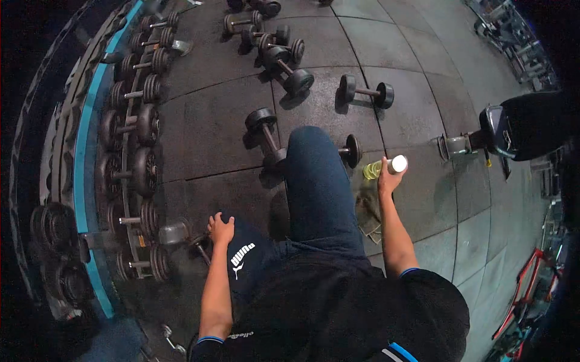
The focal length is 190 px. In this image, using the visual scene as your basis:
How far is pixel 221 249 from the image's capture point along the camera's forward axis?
0.525m

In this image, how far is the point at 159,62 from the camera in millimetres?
607

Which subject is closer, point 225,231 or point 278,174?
point 225,231

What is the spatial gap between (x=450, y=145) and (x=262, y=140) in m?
1.026

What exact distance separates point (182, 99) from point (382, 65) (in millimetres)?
1165

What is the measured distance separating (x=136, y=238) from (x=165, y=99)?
2.572ft

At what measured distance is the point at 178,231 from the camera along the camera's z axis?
2.675 feet

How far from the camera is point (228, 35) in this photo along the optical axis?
0.775m

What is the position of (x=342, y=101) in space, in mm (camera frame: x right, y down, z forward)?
(249, -397, 809)

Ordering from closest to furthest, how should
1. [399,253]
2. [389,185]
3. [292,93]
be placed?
[399,253], [389,185], [292,93]

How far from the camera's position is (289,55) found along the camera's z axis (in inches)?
30.08

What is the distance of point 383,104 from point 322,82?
1.067 ft

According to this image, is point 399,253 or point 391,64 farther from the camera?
point 391,64

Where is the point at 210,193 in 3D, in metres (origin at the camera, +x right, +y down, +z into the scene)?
(-0.380, 0.040, 0.835)

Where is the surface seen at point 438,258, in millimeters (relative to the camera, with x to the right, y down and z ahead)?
(859, 429, 766)

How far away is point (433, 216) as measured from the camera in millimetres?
788

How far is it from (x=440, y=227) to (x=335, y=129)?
0.806 metres

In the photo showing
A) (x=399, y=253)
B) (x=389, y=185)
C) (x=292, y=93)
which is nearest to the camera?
(x=399, y=253)

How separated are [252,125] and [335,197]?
19.81 inches

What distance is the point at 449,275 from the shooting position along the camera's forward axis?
748 mm

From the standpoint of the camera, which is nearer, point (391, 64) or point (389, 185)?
point (389, 185)

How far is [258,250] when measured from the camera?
0.536 metres

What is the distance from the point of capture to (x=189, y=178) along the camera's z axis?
2.757 feet
